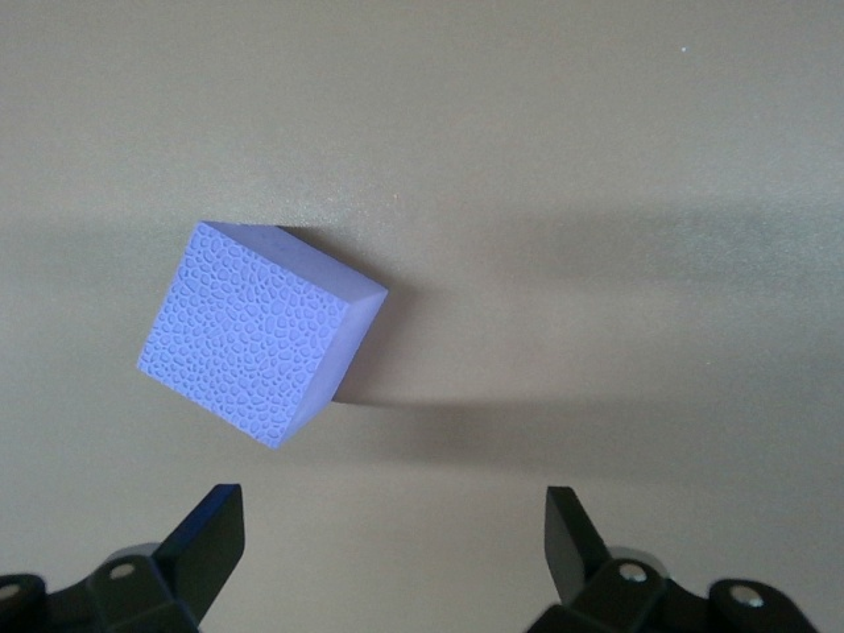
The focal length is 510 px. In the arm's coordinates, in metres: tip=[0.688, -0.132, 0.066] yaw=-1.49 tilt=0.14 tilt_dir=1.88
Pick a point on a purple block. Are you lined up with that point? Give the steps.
Purple block: pixel (261, 323)
Spot straight below the gripper: (423, 440)
Gap right in the picture ≈ -0.045 m
Gap up in the picture ≈ 0.061 m
Picture right, in the arm's axes = (cos(yaw), sin(yaw)) = (cos(-1.49), sin(-1.49)) = (0.081, -0.997)
Picture up, in the arm's axes = (-sin(yaw), cos(yaw)) = (0.997, 0.081)
Move = gap right * picture right + gap up * picture up = -0.045 * (0.081, -0.997) + 0.061 * (0.997, 0.081) = (0.057, 0.050) m
New position = tip + move = (0.688, -0.132) + (0.057, 0.050) = (0.745, -0.082) m
Length of the move = sqrt(0.057^2 + 0.050^2) = 0.076 m
Lined up (within 0.02 m)? 0.076 >= 0.02, so no
